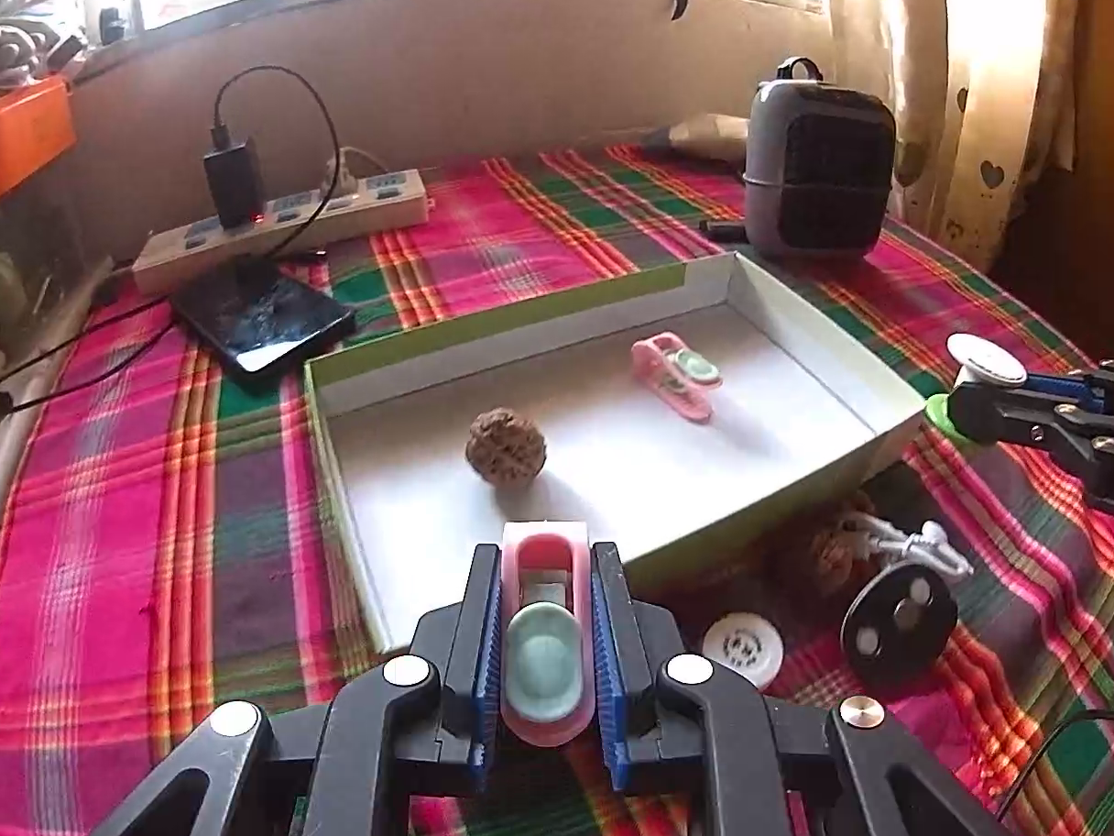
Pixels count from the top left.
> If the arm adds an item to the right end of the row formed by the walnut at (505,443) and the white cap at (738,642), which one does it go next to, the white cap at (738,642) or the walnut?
The white cap.
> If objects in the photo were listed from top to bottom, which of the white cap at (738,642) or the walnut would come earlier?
The walnut.
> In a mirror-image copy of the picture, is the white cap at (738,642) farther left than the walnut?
Yes.
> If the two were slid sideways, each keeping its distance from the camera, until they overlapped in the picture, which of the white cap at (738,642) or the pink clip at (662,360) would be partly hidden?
The pink clip.
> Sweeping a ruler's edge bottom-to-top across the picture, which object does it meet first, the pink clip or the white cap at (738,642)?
The white cap.
